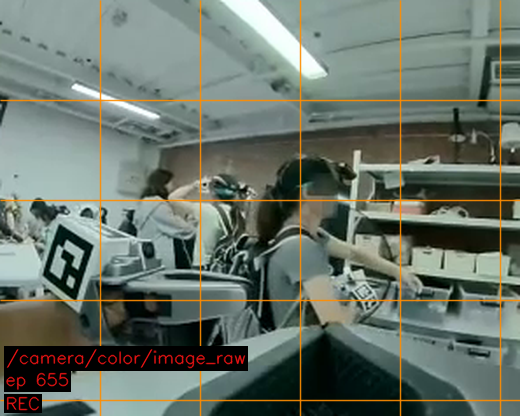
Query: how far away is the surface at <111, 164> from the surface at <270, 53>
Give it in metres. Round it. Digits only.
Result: 3.9
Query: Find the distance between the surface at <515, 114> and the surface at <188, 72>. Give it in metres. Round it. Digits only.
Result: 3.6
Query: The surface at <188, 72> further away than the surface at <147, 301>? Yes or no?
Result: Yes
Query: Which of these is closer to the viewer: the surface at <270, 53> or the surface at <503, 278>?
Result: surface at <503, 278>
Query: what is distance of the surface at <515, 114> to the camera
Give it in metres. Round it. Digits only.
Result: 1.6
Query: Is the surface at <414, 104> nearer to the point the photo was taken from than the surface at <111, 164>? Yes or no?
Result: Yes
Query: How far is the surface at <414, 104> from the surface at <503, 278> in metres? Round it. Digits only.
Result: 1.9
